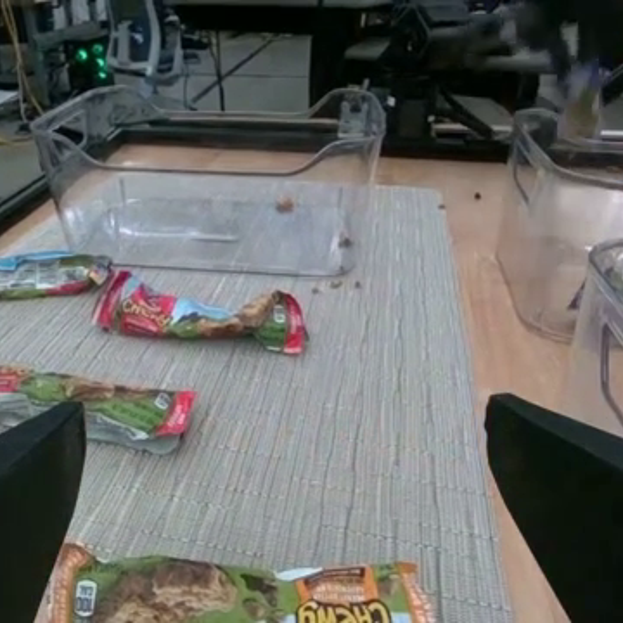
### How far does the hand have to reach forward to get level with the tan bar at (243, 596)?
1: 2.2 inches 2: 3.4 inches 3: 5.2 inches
1

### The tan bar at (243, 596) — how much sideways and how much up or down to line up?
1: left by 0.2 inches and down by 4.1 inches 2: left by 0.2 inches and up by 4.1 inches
1

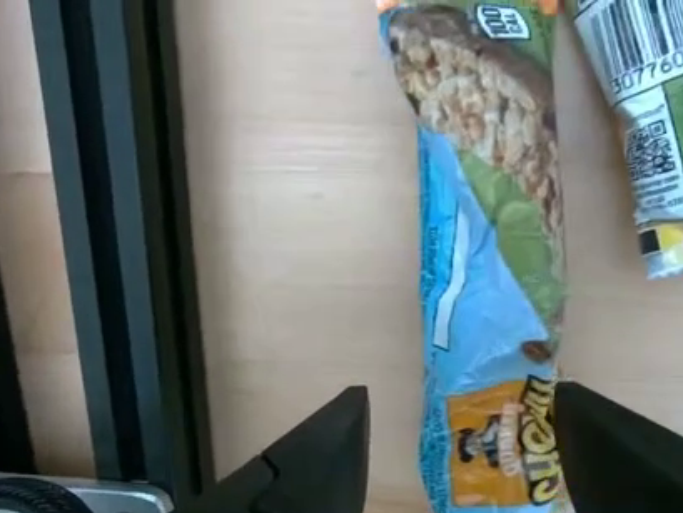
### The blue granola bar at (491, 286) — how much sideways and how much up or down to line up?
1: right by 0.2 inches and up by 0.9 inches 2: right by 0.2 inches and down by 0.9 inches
1

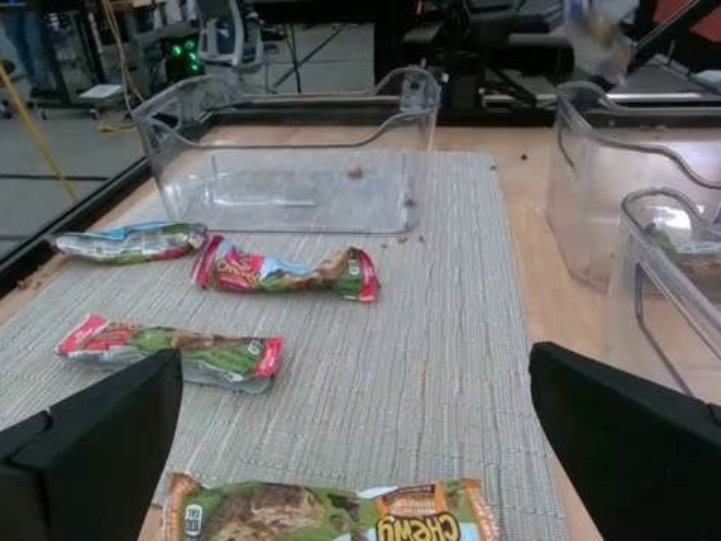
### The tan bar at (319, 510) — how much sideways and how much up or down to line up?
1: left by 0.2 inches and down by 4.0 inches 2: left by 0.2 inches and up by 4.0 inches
1

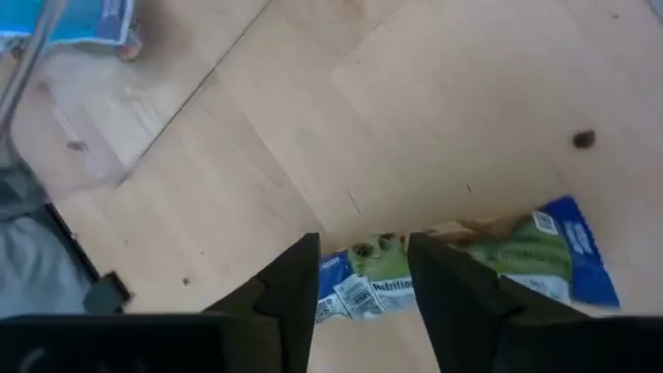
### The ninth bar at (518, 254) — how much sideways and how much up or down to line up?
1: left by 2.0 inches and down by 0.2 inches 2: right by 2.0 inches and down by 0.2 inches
2

